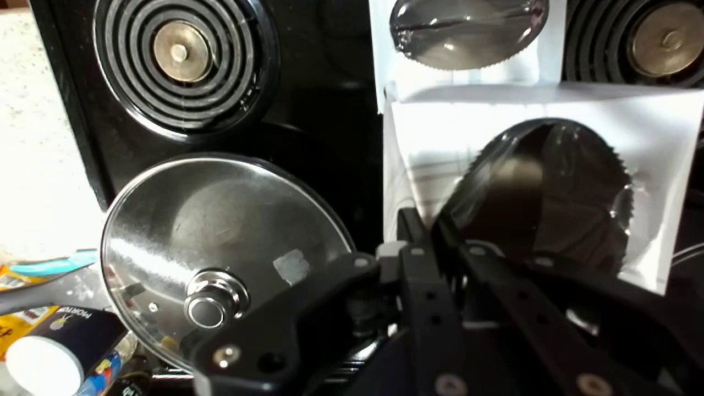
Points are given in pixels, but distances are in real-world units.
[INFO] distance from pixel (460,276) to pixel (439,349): 6.1 centimetres
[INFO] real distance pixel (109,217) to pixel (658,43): 53.0 centimetres
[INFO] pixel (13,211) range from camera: 54.3 centimetres
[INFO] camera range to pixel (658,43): 35.6 centimetres
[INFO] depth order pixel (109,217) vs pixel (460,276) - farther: pixel (109,217)
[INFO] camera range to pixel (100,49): 40.2 centimetres
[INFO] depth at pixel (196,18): 37.8 centimetres
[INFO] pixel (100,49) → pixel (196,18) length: 10.9 centimetres
